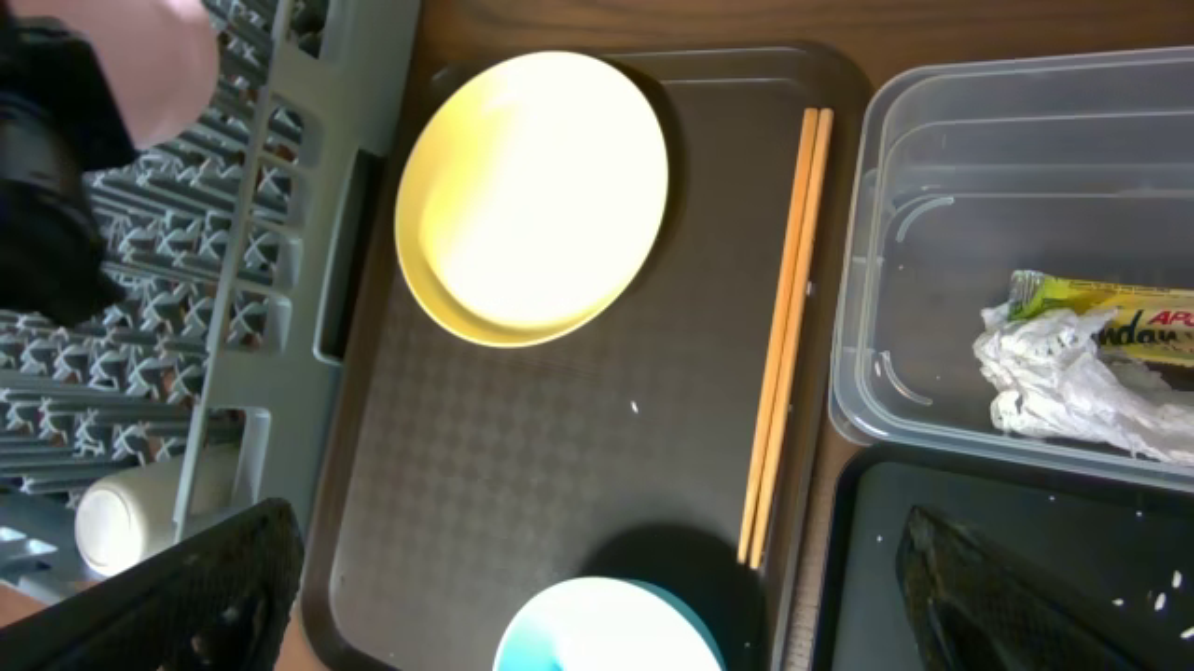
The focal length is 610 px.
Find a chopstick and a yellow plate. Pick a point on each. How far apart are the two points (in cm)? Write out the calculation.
Chopstick: at (810, 207), depth ≈ 31.5 cm
Yellow plate: at (532, 192), depth ≈ 38.5 cm
Difference across the image ≈ 15.3 cm
Depth difference = 38.5 − 31.5 = 7.0 cm
Total distance = √(difference across the image² + depth difference²) = √(15.3² + 7.0²) = 16.8 cm
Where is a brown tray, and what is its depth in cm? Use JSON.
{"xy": [532, 466], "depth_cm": 35.8}
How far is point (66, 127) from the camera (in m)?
0.288
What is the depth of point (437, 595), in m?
0.369
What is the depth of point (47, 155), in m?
0.234
